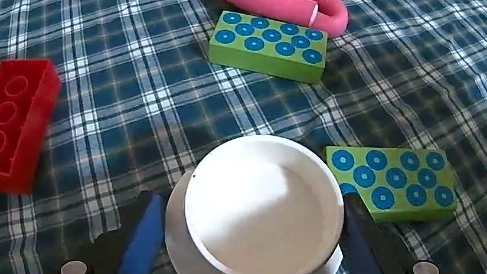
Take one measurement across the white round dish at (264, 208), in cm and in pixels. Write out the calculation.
Real size ~ 4.8 cm
Edges: (185, 210), (343, 210)
Apparent size = 343 - 185 = 158 px
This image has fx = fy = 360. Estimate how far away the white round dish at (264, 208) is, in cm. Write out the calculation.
Distance from the camera = focal length * real size / apparent size = 360 * 4.8 / 158 = 10.9 cm
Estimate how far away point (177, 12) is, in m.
0.217
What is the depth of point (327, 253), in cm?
9.7
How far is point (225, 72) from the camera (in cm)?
19.0
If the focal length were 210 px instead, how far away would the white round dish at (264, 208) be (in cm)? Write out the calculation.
Distance from the camera = focal length * real size / apparent size = 210 * 4.8 / 158 = 6.4 cm
